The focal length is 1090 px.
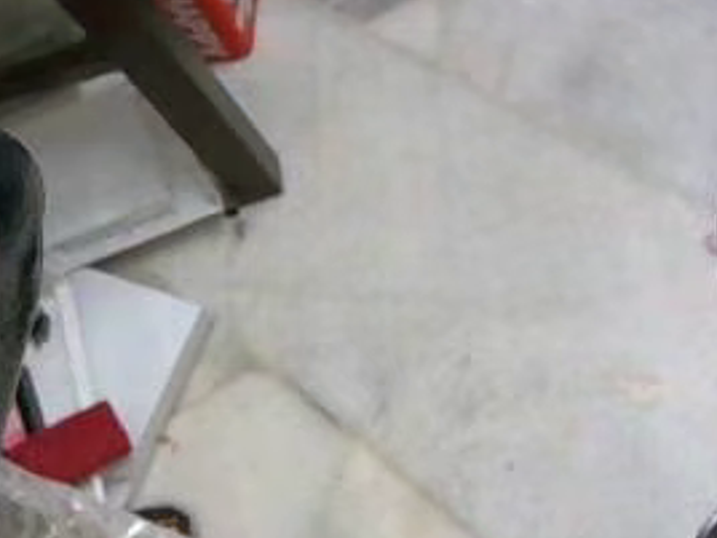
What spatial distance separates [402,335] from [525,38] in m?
0.279

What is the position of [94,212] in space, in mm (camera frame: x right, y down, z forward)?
(-219, -46, 894)

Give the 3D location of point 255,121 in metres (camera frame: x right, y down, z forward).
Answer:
(-0.092, -0.130, 0.955)

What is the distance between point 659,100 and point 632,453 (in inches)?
11.06

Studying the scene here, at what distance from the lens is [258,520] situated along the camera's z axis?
0.819 meters

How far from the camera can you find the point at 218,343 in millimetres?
882

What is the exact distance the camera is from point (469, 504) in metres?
0.784

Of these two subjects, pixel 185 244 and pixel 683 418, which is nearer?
pixel 683 418

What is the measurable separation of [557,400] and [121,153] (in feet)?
1.263

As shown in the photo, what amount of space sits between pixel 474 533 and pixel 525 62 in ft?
1.253

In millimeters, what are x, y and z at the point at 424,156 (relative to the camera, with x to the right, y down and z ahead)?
(53, -93, 900)

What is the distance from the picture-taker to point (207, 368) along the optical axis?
0.876 metres

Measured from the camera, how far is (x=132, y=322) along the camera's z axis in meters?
0.882

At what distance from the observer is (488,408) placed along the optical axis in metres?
0.807

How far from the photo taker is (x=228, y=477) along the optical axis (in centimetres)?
83.7

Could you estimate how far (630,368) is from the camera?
0.792m

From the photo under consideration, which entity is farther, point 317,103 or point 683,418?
point 317,103

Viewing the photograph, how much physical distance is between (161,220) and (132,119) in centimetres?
10.0

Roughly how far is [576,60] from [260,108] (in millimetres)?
277

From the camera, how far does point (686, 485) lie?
752 millimetres
